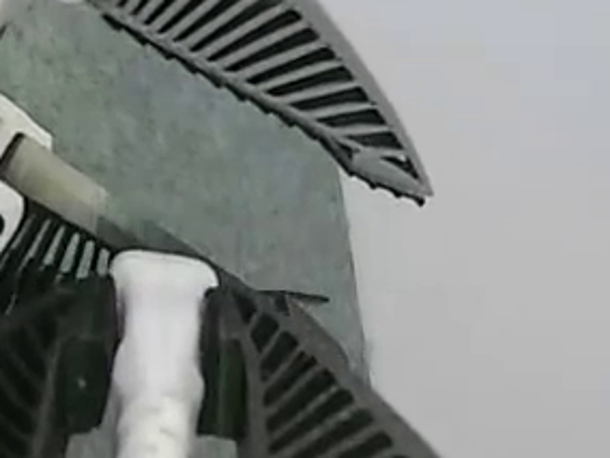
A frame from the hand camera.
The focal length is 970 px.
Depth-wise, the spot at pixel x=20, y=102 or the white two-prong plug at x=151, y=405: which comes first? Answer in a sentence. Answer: Of the spot at pixel x=20, y=102 and the white two-prong plug at x=151, y=405, the shallower in depth is the white two-prong plug at x=151, y=405.
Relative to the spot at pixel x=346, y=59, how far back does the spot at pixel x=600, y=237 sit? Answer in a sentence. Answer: Behind the spot at pixel x=346, y=59, at a greater camera distance, sits the spot at pixel x=600, y=237, by 37.6 centimetres.
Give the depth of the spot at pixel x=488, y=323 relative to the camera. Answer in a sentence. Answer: From the viewpoint of this photo, the spot at pixel x=488, y=323 is 54.9 centimetres away.
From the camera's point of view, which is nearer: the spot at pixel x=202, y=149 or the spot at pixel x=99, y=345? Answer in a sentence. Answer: Between the spot at pixel x=202, y=149 and the spot at pixel x=99, y=345, the one more in the foreground is the spot at pixel x=99, y=345.
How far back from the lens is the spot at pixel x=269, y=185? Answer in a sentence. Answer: The picture puts the spot at pixel x=269, y=185 at a depth of 52.7 centimetres.
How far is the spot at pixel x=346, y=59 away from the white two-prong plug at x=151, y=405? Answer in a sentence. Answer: The white two-prong plug at x=151, y=405 lies at a distance from the spot at pixel x=346, y=59 of about 5.6 centimetres.
